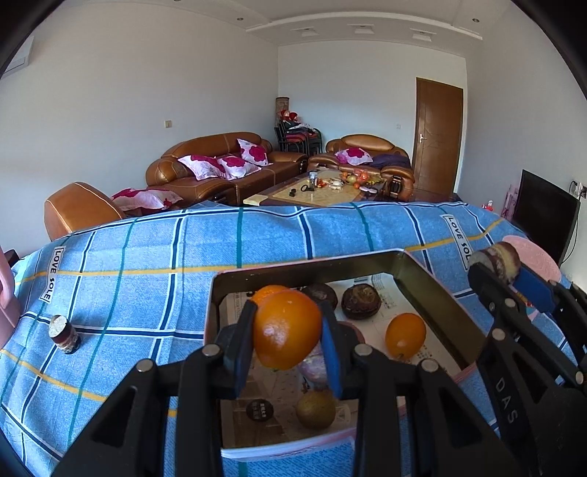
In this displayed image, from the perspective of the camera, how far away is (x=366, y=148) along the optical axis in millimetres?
3140

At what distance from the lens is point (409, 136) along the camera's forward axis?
309.1 cm

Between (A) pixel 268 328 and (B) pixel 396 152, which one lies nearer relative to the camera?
(A) pixel 268 328

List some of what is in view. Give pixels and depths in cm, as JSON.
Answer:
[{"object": "tin", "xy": [438, 294], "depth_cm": 16.9}, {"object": "worktop", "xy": [147, 264], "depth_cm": 23.1}]

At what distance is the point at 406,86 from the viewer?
2659 mm

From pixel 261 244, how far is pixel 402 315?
0.16m

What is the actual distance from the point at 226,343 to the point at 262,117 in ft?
13.54

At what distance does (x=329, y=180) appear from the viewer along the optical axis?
176.6cm

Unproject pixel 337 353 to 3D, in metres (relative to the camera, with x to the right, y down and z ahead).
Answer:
(0.019, 0.038, 0.075)

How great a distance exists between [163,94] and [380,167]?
2.97 metres

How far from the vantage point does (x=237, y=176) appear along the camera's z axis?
7.133ft

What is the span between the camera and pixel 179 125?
2147mm

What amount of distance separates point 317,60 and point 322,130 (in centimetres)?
146.4

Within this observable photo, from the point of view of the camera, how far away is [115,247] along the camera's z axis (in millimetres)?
234

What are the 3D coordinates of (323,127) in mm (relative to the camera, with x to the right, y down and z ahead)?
(659, -2253, 3622)

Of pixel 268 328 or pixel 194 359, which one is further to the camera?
pixel 268 328

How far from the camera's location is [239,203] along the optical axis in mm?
2034

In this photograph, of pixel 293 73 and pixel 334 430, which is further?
pixel 293 73
